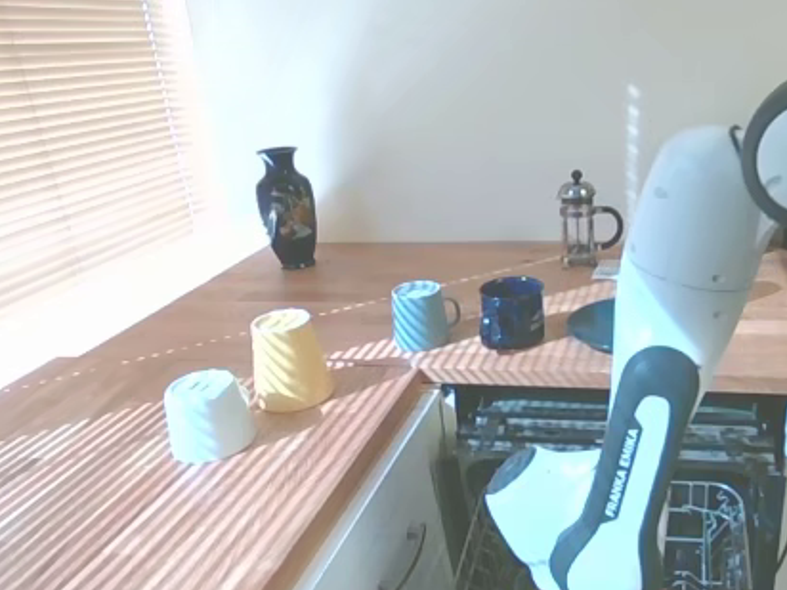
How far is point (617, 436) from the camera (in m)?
0.615
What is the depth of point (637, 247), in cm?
61.9
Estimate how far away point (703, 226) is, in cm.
57.5
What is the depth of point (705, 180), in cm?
56.7
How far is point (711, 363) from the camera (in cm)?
61.4
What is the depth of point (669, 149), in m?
0.594
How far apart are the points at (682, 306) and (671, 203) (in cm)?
8.2
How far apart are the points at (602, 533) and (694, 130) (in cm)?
33.7
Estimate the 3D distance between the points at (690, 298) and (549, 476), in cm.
24.6
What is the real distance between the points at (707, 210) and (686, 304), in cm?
7.6
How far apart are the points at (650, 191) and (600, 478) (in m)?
0.239
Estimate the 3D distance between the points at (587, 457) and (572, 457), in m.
0.016
